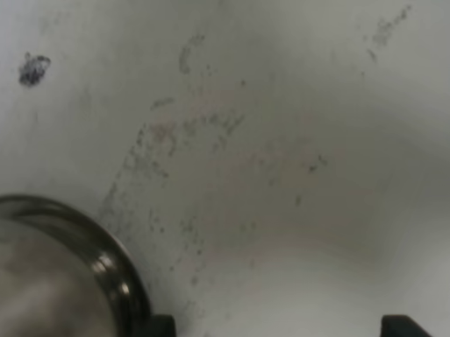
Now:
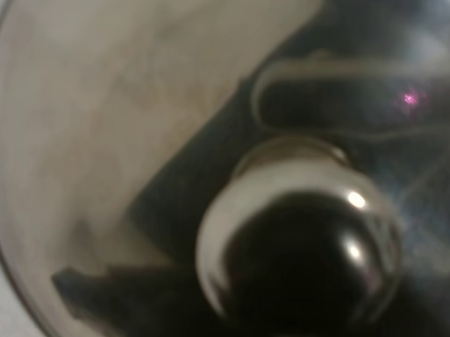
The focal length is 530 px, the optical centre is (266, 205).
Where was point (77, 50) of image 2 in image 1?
out of view
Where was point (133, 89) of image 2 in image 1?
out of view
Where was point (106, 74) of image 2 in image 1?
out of view
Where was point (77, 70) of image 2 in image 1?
out of view
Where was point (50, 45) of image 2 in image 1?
out of view
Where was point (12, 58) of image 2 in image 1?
out of view
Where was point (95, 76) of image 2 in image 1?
out of view
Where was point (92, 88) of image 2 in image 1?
out of view
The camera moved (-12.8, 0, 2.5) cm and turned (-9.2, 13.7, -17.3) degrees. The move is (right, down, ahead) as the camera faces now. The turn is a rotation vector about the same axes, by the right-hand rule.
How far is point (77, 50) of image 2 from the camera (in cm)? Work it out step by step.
Same point in image 1: out of view, so can't triangulate
Estimated depth ≈ 15.2 cm
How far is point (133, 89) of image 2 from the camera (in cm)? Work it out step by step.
Same point in image 1: out of view, so can't triangulate
Estimated depth ≈ 15.6 cm
